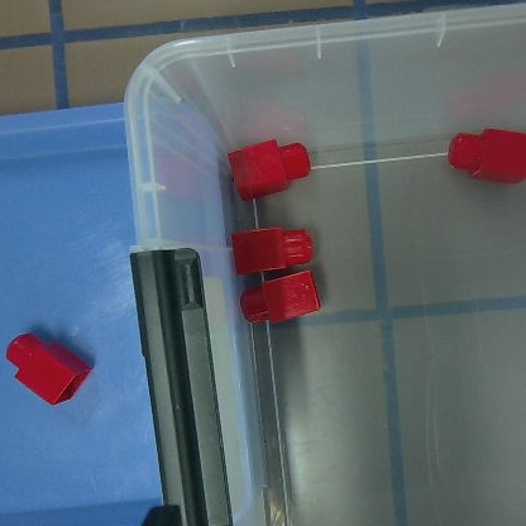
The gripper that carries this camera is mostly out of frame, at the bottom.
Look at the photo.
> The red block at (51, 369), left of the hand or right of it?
left
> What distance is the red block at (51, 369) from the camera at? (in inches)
17.4
